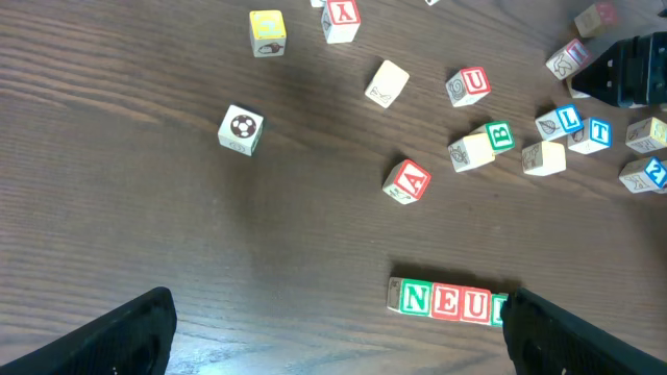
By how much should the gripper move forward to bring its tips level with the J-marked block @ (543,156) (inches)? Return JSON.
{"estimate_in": 10.6}
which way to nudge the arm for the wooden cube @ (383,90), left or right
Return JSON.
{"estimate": "right"}
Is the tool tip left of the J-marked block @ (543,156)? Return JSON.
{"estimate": true}
